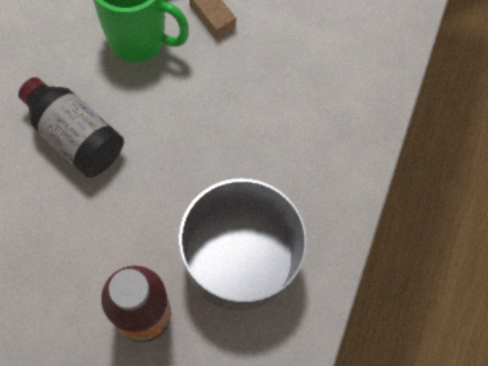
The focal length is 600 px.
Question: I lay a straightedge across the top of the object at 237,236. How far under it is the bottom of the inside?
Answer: 6.5 cm.

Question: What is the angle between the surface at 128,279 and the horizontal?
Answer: 0°.

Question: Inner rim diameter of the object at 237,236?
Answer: 11.0 cm.

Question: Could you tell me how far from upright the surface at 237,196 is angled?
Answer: 3°.

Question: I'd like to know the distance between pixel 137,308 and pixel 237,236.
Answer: 16.3 cm.

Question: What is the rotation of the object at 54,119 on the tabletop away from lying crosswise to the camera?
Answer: 42°.

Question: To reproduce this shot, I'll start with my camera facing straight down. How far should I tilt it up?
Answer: 22°.

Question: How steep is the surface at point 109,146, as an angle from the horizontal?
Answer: 89°.

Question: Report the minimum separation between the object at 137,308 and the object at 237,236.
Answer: 2.5 cm.

